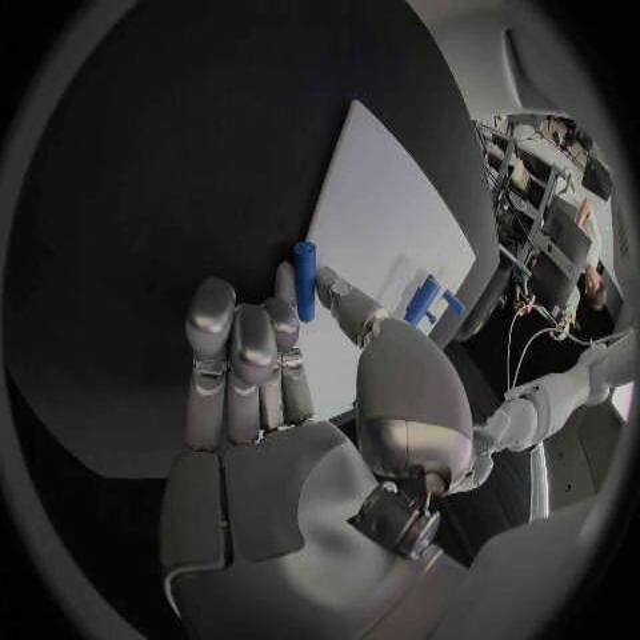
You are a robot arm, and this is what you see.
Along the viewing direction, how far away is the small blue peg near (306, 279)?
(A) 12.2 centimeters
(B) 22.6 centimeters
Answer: (A) 12.2 centimeters
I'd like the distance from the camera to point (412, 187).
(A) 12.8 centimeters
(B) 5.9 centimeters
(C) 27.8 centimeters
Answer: (A) 12.8 centimeters
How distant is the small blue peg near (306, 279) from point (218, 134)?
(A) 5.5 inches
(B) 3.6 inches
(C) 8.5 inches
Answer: (B) 3.6 inches
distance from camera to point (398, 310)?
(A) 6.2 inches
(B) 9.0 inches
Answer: (B) 9.0 inches
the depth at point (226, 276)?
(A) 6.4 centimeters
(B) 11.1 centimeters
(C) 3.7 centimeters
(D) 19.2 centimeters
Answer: (B) 11.1 centimeters
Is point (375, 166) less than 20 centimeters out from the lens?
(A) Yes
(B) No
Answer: (A) Yes
